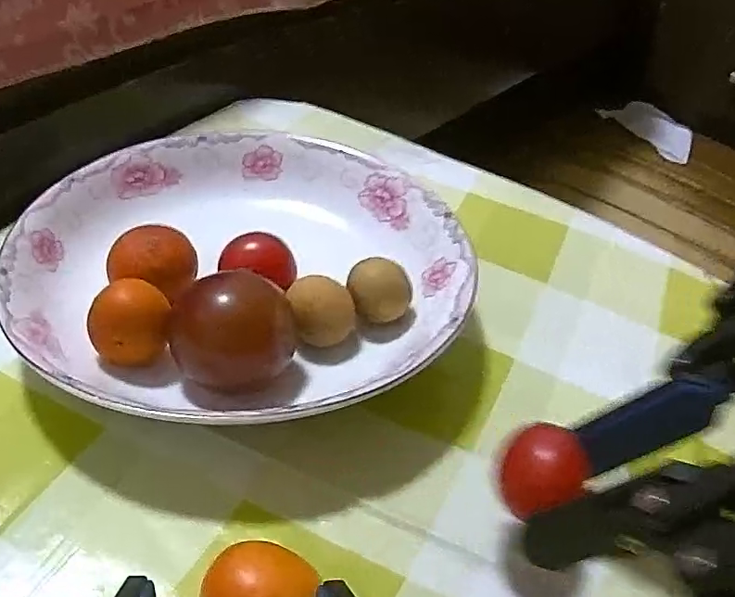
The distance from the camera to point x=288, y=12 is 44.4 centimeters.
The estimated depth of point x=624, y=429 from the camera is 16.6 centimeters.
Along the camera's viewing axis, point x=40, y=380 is 23.3 centimeters out.
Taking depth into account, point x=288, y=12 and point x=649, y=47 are 116.4 centimeters apart.
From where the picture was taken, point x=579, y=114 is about 130.5 centimeters away.
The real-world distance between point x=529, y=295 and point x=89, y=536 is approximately 20.9 centimeters.
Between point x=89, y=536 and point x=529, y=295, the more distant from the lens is point x=529, y=295.
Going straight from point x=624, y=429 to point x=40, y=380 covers 19.8 centimeters.
